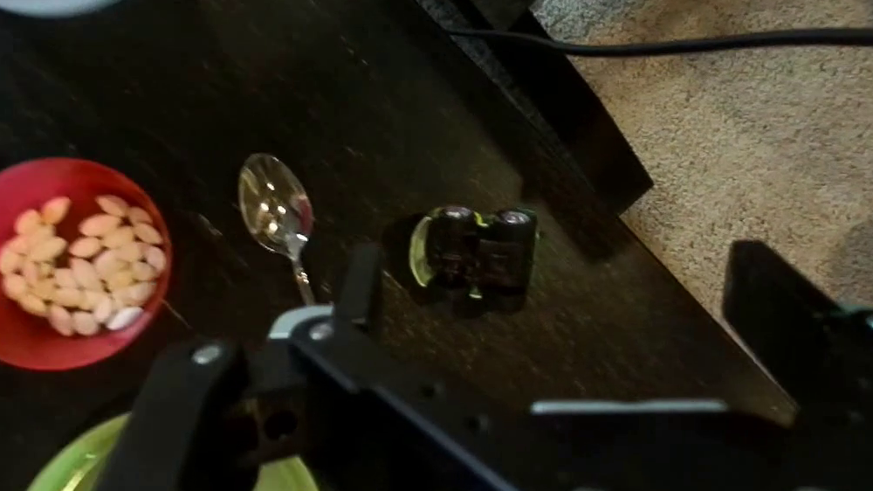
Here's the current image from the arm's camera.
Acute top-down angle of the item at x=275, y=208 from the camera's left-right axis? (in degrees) 64 degrees
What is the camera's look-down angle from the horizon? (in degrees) 80 degrees
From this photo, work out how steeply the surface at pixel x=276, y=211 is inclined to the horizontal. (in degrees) 10 degrees
